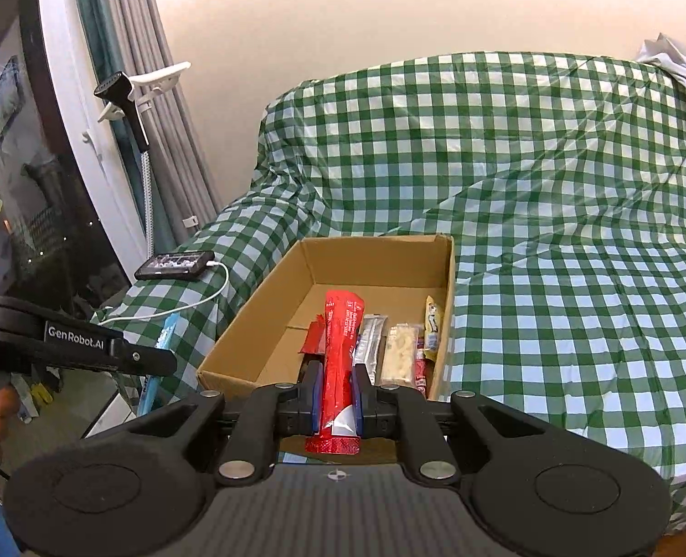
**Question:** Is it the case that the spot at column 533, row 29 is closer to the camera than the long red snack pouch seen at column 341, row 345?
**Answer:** No

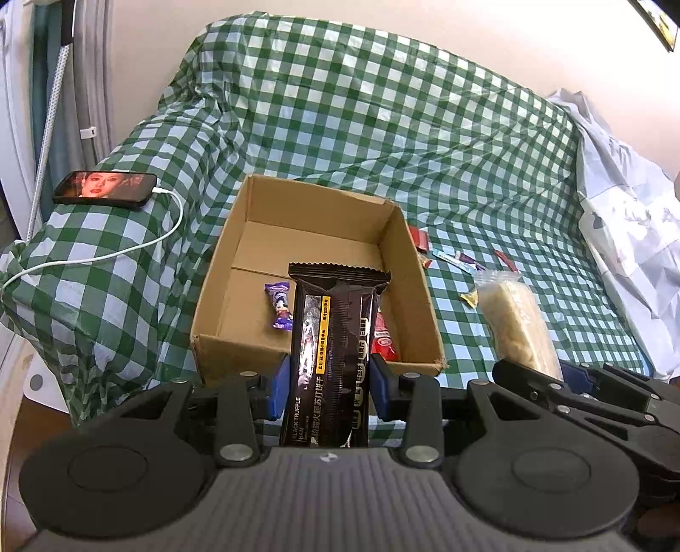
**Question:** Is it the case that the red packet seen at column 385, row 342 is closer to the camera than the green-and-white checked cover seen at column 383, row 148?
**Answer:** Yes

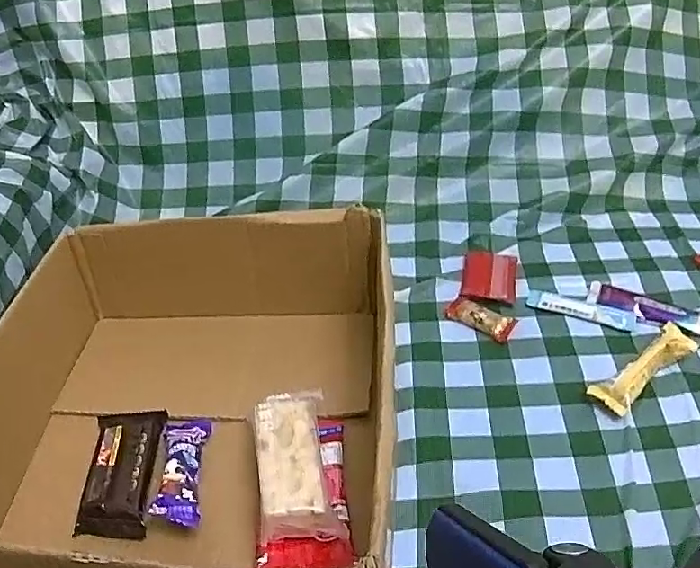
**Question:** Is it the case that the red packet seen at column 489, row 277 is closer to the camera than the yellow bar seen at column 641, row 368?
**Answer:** No

